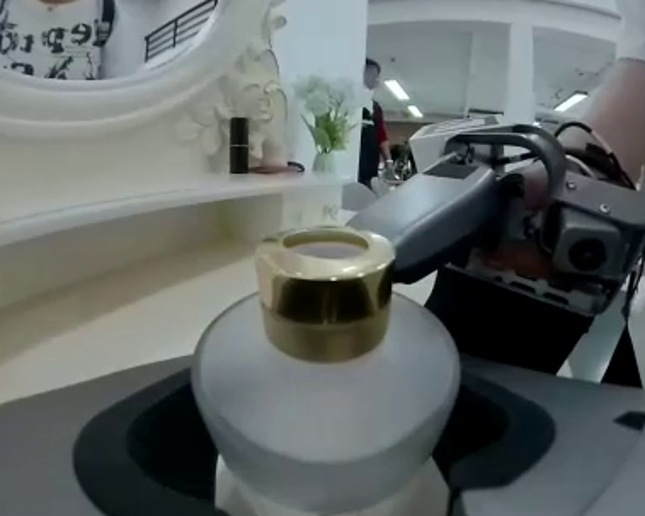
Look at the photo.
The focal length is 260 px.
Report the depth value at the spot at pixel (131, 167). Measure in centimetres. 21.8cm
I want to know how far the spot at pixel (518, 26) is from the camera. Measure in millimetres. 1437mm
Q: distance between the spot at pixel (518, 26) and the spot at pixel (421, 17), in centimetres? 94.3cm
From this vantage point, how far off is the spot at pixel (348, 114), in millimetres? 439mm
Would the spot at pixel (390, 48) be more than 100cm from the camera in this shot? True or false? True
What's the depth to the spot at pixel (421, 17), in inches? 69.6in
